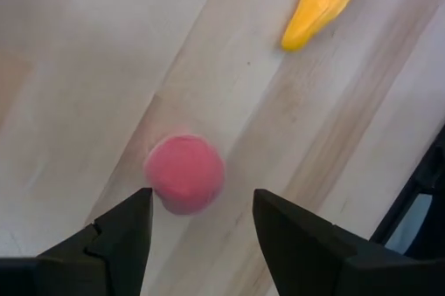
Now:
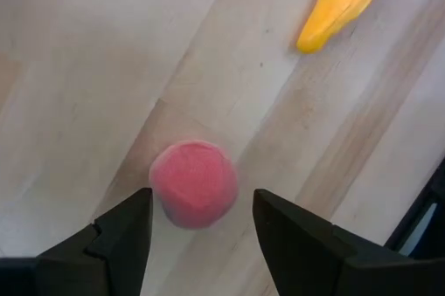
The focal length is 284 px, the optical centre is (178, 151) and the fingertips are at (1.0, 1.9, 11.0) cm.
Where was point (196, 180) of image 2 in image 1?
[188, 170]
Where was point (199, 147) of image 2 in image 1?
[191, 139]
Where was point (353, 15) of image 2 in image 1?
[331, 16]
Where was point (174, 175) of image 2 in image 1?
[168, 165]
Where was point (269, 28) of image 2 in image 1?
[256, 29]
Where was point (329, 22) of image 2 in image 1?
[309, 22]
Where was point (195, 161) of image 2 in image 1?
[187, 153]
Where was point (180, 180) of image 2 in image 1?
[173, 170]
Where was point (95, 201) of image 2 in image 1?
[96, 192]
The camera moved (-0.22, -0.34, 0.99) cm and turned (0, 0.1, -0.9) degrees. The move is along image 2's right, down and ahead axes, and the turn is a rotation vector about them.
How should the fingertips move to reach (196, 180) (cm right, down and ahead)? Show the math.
Match in image 1: (188, 170)
Lens distortion: small
Without the rotation = (188, 170) rotated by (0, -0.1, 0.9) degrees = (187, 170)
Parallax in y = 170 − 180 = -10 px
Pixels from centre = 170 − 151 = 19 px
Depth = (focal length × move down − pixels from centre × move ahead) ÷ parallax = (284 × (-0.34) − 19 × 0.99) ÷ (-10) = (-96.56 − 18.81) ÷ (-10) = -115.37 ÷ (-10) = 11.5 cm
Right of the camera = (x − centre x) × depth ÷ focal length = (196 − 178) × 11.5 ÷ 284 = 0.7 cm
Down from the camera = (y − centre y) × depth ÷ focal length = (180 − 151) × 11.5 ÷ 284 = 1.2 cm
From the fingertips = (right, down, depth) − fingertips = (0.7, 1.2, 11.5) − (1.0, 1.9, 11.0) = (-0.3, -0.7, 0.5) cm
Between the fingers? maybe
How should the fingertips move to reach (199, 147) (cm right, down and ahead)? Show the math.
Match in image 1: (191, 139)
Lens distortion: small
Without the rotation = (191, 139) rotated by (0, -0.1, 0.9) degrees = (191, 139)
Parallax in x = 191 − 199 = -8 px, too small to triangulate
Depth by eye ≈ 11.3 cm
Right of the camera = (x − centre x) × depth ÷ focal length = (199 − 178) × 11.3 ÷ 284 = 0.8 cm
Down from the camera = (y − centre y) × depth ÷ focal length = (147 − 151) × 11.3 ÷ 284 = -0.2 cm
From the fingertips = (right, down, depth) − fingertips = (0.8, -0.2, 11.3) − (1.0, 1.9, 11.0) = (-0.2, -2.1, 0.3) cm
Between the fingers? no
